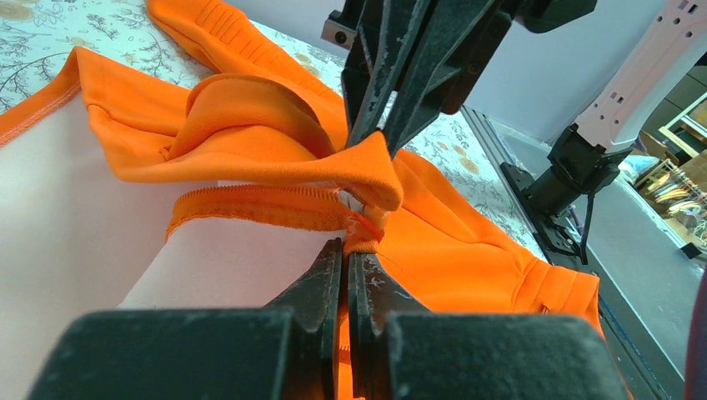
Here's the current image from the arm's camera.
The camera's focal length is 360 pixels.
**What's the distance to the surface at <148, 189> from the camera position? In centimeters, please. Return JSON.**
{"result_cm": 28.4}

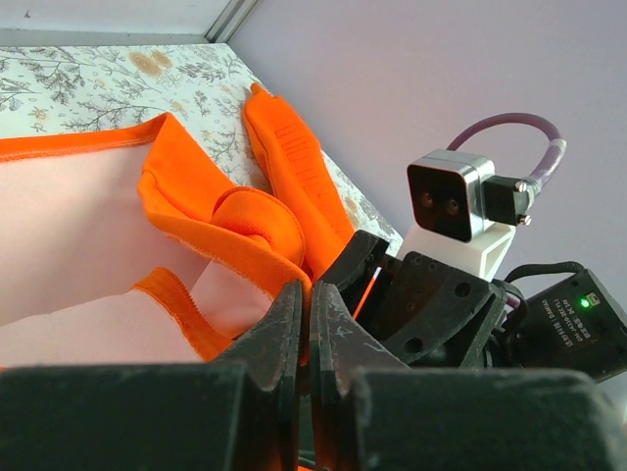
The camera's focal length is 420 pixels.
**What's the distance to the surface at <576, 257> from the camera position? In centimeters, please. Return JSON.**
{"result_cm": 71.7}

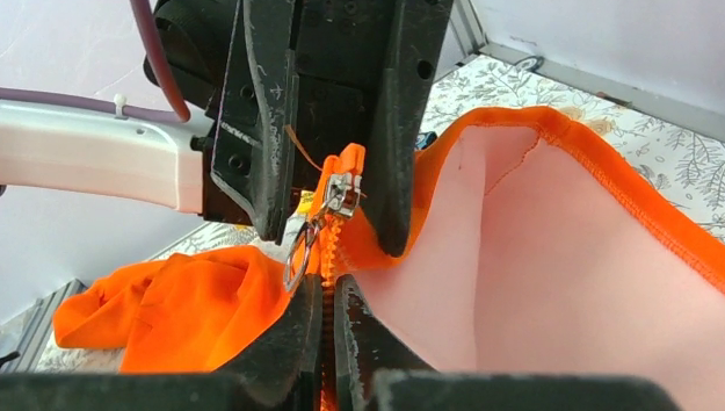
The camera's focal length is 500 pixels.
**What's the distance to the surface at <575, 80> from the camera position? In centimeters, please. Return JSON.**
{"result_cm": 54.2}

